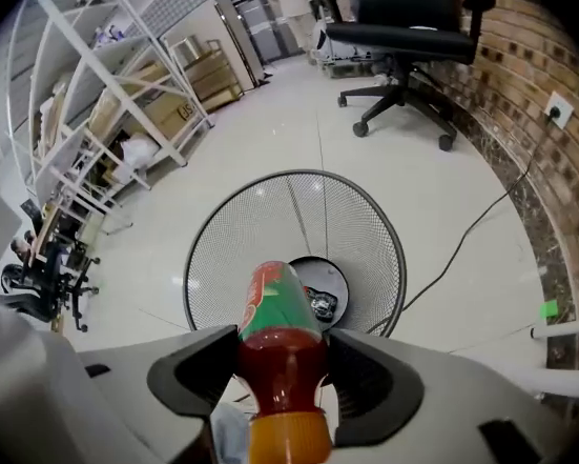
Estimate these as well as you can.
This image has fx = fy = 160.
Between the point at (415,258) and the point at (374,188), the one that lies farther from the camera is the point at (374,188).
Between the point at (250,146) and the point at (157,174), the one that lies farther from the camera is the point at (157,174).
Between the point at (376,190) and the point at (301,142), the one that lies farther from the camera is the point at (301,142).
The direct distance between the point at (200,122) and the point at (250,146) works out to seventy-six centimetres.
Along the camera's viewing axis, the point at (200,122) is one hundred eleven centimetres out.
